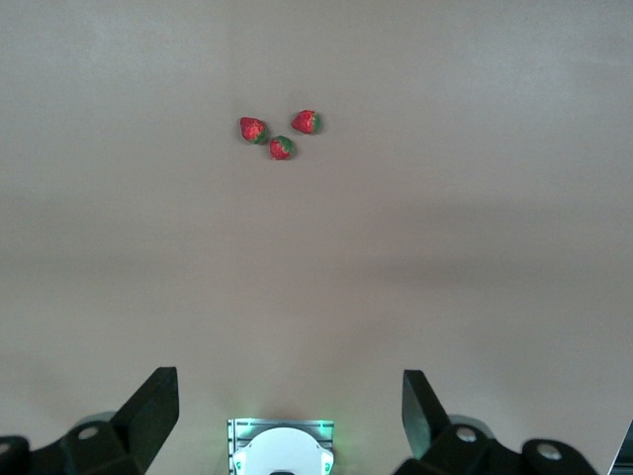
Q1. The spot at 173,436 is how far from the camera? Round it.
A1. It's 0.70 m away.

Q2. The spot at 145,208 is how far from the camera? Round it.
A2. It's 0.57 m away.

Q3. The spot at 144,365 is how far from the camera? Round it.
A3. It's 0.65 m away.

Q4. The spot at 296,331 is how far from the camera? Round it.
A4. It's 0.64 m away.

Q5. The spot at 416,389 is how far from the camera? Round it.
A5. It's 0.13 m away.

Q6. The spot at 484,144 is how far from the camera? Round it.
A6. It's 0.55 m away.

